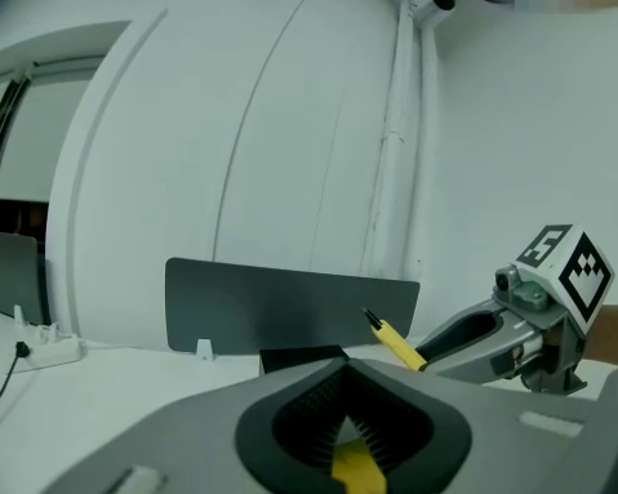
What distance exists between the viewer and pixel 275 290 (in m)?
0.487

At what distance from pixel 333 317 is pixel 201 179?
1.810 ft

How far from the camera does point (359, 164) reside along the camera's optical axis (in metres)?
0.688

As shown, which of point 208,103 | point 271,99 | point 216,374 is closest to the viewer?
point 216,374

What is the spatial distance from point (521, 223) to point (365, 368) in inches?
34.23

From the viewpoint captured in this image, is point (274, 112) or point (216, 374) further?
point (274, 112)

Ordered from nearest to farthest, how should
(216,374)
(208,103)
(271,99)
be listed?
(216,374), (208,103), (271,99)

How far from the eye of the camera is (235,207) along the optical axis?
57.1 cm

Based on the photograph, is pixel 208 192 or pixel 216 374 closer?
pixel 216 374

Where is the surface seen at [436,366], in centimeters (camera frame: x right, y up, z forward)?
(9.9, -9.6, 11.7)

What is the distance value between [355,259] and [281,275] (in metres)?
0.324

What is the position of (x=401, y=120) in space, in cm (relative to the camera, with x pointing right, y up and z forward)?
(34.7, 51.4, 64.9)

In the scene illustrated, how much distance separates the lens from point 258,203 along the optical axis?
59.1 centimetres

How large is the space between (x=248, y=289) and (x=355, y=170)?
543 millimetres

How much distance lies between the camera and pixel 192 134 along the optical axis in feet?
1.677

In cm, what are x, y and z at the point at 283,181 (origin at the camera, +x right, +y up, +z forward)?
(-8.4, 20.7, 61.0)

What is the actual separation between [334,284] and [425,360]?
0.389 meters

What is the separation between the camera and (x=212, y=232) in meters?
0.550

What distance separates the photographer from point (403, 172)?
2.463 feet

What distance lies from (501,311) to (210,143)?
0.725 m

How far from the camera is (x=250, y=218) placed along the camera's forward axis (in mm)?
587

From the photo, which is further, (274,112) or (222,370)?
(274,112)

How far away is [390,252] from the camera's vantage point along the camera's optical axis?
2.424 ft
